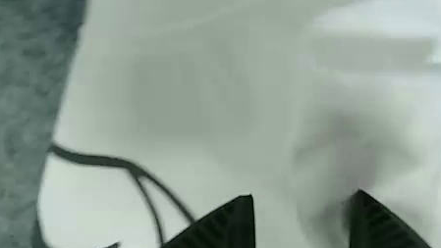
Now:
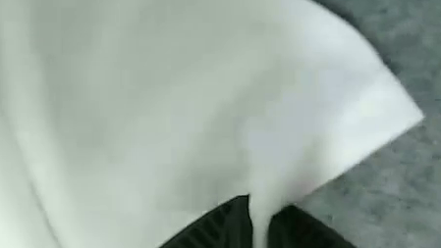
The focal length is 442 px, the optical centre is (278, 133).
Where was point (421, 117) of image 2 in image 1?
out of view
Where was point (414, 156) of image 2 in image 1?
out of view
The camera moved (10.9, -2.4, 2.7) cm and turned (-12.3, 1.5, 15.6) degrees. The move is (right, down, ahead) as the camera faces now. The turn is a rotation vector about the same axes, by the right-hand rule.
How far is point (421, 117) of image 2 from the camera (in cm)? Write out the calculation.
Match in image 1: out of view, so can't triangulate
Depth by eye ≈ 12.0 cm
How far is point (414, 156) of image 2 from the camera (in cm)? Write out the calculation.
Match in image 1: out of view, so can't triangulate
Depth by eye ≈ 12.5 cm
